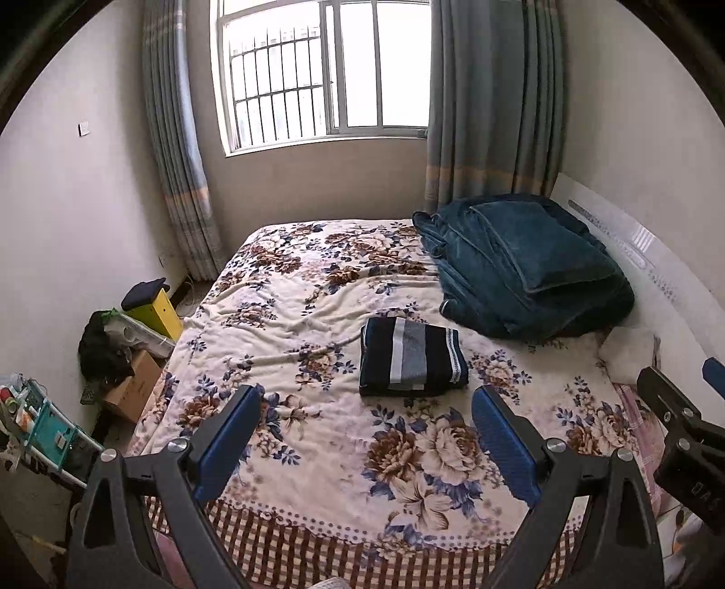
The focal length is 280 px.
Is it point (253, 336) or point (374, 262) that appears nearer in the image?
point (253, 336)

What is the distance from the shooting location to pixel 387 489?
0.501 metres

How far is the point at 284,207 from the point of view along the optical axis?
169.8cm

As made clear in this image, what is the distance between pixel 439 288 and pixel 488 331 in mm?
270

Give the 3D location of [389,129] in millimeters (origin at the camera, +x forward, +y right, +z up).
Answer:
(1417, 157, 1056)

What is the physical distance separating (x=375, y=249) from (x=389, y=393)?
722mm

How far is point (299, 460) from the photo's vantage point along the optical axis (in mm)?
570

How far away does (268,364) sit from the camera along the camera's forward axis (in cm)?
80.1

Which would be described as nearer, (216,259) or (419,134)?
(419,134)

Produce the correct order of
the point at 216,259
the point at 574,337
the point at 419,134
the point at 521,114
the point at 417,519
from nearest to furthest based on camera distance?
the point at 417,519 < the point at 574,337 < the point at 521,114 < the point at 419,134 < the point at 216,259

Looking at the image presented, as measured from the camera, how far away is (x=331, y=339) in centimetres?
87.1

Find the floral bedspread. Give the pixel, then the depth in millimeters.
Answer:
(317, 313), 949 millimeters

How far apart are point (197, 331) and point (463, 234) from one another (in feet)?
3.666

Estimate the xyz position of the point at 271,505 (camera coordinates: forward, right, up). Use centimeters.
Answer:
(46.7, -20.2, -43.5)

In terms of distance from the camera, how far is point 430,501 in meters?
0.471

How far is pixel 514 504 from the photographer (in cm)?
43.8

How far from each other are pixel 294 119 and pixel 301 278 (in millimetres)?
1150

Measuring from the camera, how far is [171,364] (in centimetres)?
79.3
